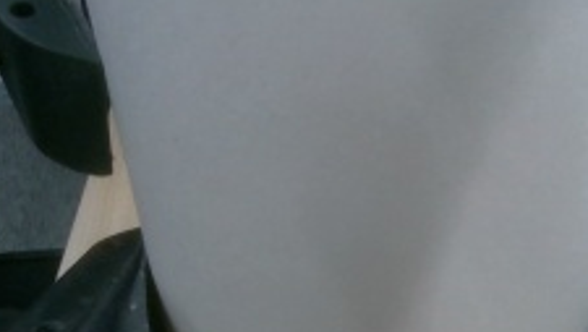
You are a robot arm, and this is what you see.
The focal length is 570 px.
Which is further off, the spot at x=24, y=168 or the spot at x=197, y=233?
Answer: The spot at x=24, y=168
How far is the spot at x=539, y=213 from me, looking through this camera?
Answer: ~55 mm
distance from camera to the spot at x=390, y=147?
Answer: ~51 mm
I want to know how far the spot at x=215, y=257 is from the camera.
Answer: ~62 mm
For this image, determine the depth of the spot at x=461, y=236.
Answer: ~54 mm
How far into the scene is the spot at x=581, y=260, counting from the camera?
Answer: ~61 mm
